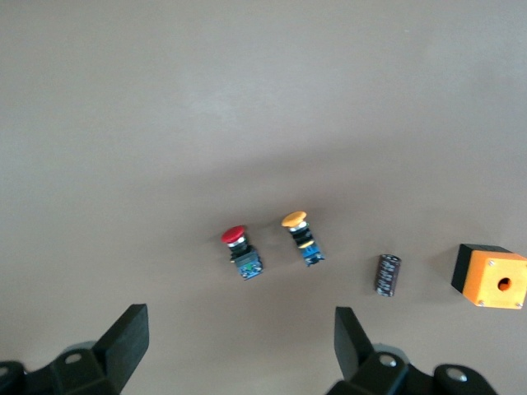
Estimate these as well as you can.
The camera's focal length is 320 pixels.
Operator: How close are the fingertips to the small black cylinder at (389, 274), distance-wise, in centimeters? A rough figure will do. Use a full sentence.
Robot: The gap from the gripper tips to the small black cylinder at (389, 274) is around 39 centimeters.
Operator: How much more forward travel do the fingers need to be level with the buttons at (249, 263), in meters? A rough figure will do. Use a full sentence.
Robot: Counting only the direction the gripper points, the buttons at (249, 263) is ahead of the jaw tips by 0.32 meters.
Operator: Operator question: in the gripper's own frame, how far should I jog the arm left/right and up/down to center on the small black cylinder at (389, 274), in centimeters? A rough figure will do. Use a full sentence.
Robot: In gripper coordinates, pointing the fingers straight at the small black cylinder at (389, 274) calls for a shift of 21 centimeters right and 10 centimeters down.
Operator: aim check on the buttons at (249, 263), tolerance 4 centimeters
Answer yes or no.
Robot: No.
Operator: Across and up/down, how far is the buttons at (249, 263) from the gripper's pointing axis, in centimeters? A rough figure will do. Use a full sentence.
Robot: In the gripper frame, pointing the fingers straight at the buttons at (249, 263) calls for a shift of 1 centimeter left and 8 centimeters down.
